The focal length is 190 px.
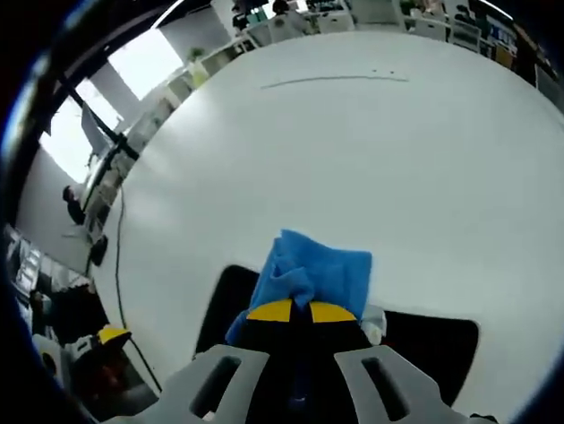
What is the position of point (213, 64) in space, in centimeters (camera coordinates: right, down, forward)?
(-130.4, -271.2, 253.7)

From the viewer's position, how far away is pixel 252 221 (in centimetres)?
18.3

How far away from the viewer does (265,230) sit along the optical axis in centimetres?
17.3

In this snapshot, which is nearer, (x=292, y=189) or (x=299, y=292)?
(x=299, y=292)

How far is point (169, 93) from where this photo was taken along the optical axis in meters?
3.043

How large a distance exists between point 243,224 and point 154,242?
0.538ft

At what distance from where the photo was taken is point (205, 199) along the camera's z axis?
0.227 meters

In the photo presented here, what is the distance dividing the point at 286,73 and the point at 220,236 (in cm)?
39.2

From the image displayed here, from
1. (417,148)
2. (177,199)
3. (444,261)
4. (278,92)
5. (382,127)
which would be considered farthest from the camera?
(278,92)

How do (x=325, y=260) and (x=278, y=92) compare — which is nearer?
(x=325, y=260)

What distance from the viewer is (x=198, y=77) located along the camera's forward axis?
8.520 feet

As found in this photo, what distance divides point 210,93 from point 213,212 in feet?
1.579

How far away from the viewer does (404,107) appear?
0.186 meters

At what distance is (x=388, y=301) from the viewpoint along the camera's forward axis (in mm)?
108

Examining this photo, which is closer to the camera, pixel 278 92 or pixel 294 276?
pixel 294 276

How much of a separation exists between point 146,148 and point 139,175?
17.2 cm

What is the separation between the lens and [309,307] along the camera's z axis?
0.096 metres

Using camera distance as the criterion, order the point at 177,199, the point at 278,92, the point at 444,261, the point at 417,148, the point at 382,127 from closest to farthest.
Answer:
the point at 444,261 < the point at 417,148 < the point at 382,127 < the point at 177,199 < the point at 278,92

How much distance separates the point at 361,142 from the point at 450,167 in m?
0.103

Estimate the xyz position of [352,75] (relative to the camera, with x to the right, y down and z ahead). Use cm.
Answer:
(12.4, -25.0, 26.1)

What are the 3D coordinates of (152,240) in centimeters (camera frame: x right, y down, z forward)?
(-19.8, 4.2, 23.7)

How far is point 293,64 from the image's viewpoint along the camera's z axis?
374 mm

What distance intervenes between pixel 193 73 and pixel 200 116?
349.7 cm
